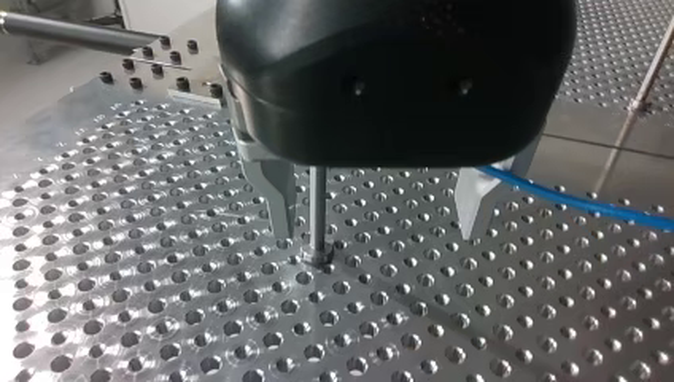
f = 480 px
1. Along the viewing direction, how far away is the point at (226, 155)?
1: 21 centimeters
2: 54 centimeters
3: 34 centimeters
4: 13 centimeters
3
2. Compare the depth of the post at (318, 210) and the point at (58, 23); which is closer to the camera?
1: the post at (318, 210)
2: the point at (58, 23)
1
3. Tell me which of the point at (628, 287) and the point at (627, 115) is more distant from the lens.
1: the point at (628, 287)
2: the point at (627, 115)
2
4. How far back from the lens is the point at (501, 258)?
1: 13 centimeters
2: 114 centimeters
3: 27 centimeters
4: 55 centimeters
3
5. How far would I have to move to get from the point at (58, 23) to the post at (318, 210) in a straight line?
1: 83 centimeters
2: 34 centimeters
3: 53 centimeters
3
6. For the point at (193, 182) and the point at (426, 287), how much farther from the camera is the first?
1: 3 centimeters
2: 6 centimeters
2
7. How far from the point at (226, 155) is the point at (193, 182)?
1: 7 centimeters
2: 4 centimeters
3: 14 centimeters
2
